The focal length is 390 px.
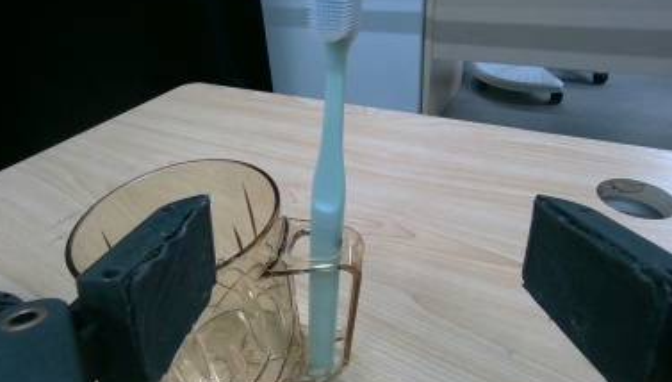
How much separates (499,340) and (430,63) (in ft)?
4.641

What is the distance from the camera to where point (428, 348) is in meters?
0.202

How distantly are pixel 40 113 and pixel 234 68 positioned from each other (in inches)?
27.48

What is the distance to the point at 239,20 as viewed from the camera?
1.508 metres

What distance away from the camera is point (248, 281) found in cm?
13.5

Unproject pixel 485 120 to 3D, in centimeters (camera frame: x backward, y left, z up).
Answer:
(-170.2, -65.9, 31.0)

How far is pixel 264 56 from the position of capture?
1571mm

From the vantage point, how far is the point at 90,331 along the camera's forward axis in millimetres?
60

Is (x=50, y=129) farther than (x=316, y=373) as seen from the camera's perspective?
Yes

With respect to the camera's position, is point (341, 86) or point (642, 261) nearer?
point (642, 261)

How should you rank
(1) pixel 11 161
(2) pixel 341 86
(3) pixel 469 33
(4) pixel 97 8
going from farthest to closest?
(3) pixel 469 33 > (4) pixel 97 8 > (1) pixel 11 161 > (2) pixel 341 86

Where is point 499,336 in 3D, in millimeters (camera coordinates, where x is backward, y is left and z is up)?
(-204, -87, -77)

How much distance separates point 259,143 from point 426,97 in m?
1.246

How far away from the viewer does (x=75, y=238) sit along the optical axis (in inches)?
5.67

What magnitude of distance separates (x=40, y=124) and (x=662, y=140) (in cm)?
214.3

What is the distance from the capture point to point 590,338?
76 millimetres

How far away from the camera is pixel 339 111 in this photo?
0.414 ft

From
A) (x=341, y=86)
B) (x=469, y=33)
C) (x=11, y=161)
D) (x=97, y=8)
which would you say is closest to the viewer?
(x=341, y=86)

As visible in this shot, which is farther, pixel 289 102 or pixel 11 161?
pixel 11 161

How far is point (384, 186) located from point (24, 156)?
1.239 metres

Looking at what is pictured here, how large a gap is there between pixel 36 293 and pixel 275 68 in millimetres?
1644

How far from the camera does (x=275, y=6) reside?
1.605 meters

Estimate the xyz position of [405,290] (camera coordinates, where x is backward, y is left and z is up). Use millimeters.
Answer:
(-234, -42, -60)
